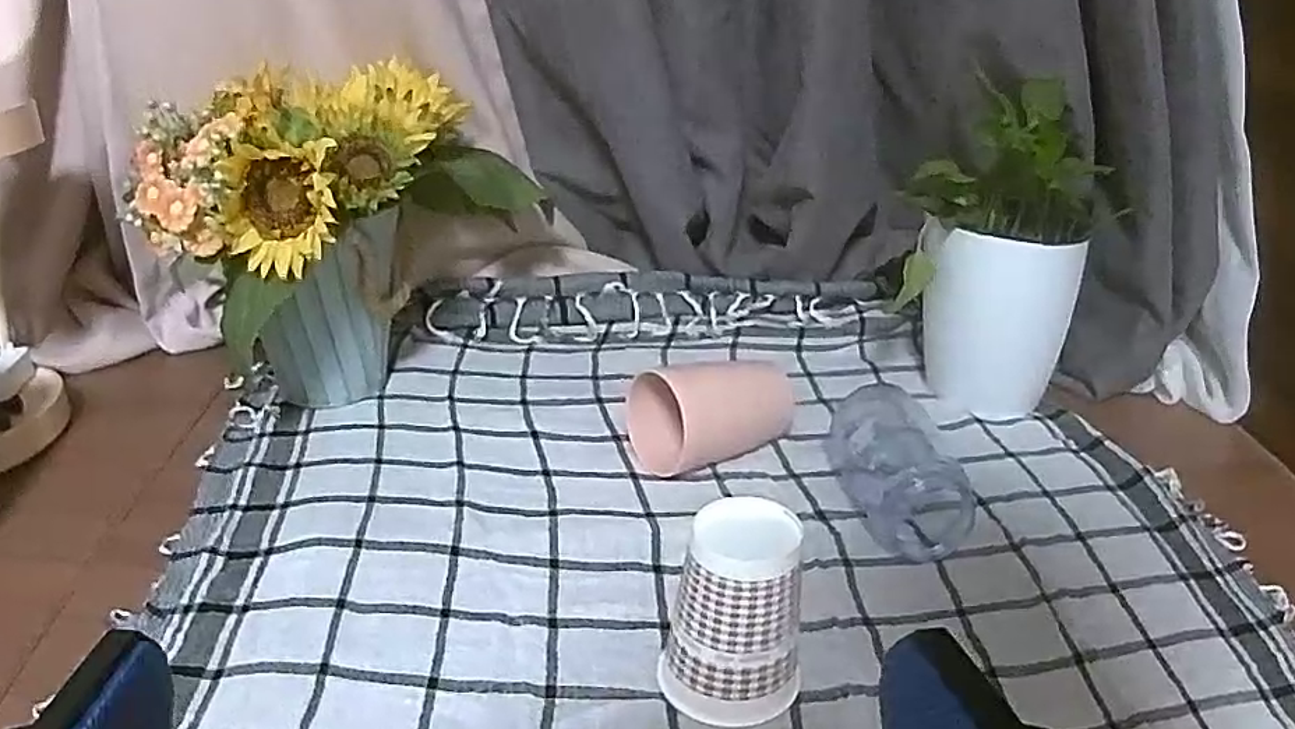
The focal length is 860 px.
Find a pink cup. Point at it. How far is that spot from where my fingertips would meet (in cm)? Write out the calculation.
Where the fingertips would meet: at (523, 615), depth ≈ 13.1 cm
Pink cup: at (708, 418), depth ≈ 55.6 cm
Forward = object depth - fingertip depth = 55.6 - 13.1 = 42.5 cm
Right of the fingertips ≈ 12.1 cm
Down from the fingertips ≈ -1.8 cm
Total distance = sqrt(forward^2 + right^2 + down^2) = sqrt(42.5^2 + 12.1^2 + (-1.8)^2) = 44.2 cm
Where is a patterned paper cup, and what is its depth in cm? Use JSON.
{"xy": [736, 613], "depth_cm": 36.1}
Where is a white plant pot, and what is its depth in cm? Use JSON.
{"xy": [998, 320], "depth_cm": 58.8}
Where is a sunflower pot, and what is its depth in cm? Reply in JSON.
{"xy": [328, 341], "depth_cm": 67.1}
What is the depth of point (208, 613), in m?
0.463
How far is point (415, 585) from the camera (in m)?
0.485
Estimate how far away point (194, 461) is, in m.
0.631
